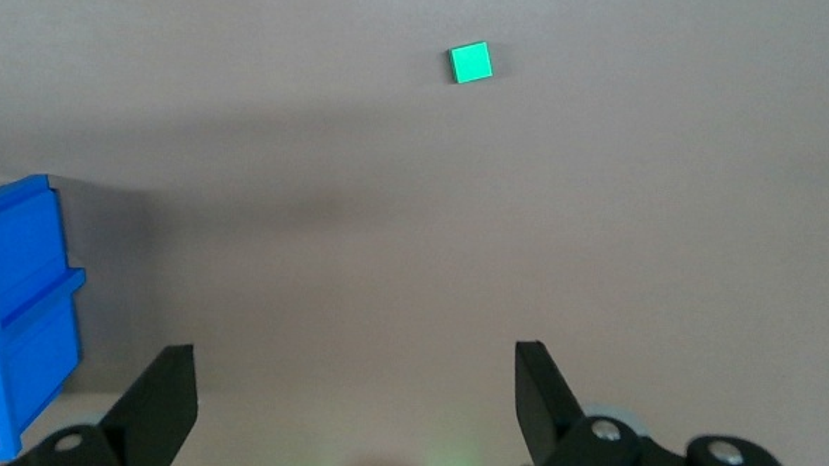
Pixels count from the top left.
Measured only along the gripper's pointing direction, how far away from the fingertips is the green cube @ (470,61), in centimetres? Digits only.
39.9
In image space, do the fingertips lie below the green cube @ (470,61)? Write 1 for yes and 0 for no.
1
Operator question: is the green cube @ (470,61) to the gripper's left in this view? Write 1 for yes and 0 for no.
0
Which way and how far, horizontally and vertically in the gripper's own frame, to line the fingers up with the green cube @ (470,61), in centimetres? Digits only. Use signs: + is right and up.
(9.4, 10.8)
